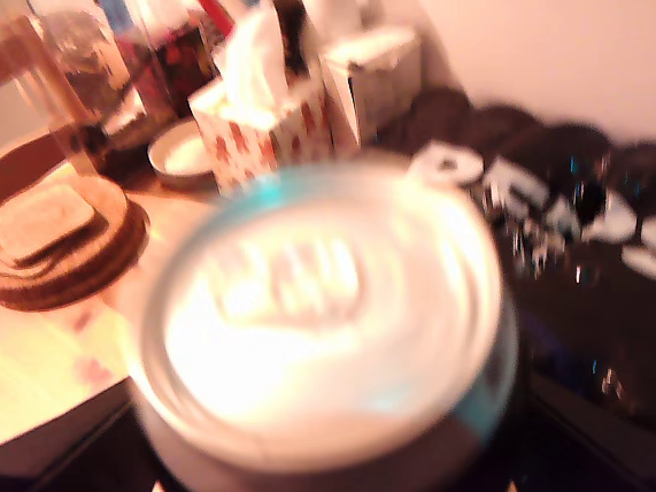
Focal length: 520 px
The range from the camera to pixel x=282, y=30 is 21 inches.
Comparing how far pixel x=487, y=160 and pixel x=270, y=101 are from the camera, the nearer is pixel x=487, y=160.
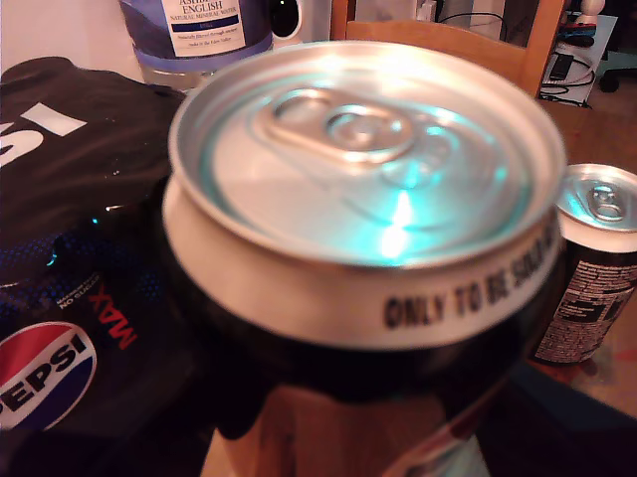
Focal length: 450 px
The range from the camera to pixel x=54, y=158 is 11 inches.
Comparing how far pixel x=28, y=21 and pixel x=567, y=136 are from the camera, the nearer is pixel x=28, y=21.
